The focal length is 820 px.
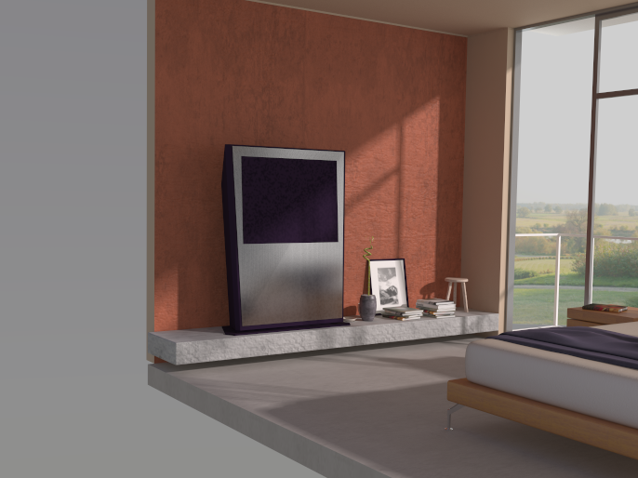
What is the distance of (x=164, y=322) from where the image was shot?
23.0 ft

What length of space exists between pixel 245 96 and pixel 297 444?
11.4 feet

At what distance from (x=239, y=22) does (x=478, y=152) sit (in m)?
2.90

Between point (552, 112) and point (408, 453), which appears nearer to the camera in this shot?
point (408, 453)

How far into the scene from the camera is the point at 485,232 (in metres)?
8.56

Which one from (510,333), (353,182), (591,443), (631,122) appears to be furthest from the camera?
(631,122)

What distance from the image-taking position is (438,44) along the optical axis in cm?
853

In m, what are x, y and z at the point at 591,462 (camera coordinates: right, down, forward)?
(1.50, 1.23, 4.48)

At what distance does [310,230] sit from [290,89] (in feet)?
4.41

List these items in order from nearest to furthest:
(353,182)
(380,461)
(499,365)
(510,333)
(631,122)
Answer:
1. (380,461)
2. (499,365)
3. (510,333)
4. (353,182)
5. (631,122)

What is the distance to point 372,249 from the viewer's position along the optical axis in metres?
8.20

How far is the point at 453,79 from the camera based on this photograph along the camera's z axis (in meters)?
8.67

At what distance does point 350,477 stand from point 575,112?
72.3 feet

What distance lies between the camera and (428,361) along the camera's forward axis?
7.25 meters

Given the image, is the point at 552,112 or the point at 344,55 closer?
the point at 344,55

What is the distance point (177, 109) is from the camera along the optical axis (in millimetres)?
6991

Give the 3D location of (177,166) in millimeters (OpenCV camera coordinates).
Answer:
(-1201, -609, 7017)

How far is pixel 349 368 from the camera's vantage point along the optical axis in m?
6.89

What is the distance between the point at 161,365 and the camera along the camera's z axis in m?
6.89

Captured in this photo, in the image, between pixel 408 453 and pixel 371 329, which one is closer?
pixel 408 453

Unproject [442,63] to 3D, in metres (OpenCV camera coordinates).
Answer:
(1.28, -1.82, 8.58)

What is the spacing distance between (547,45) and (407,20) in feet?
58.9

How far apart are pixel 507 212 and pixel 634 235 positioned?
58.6ft
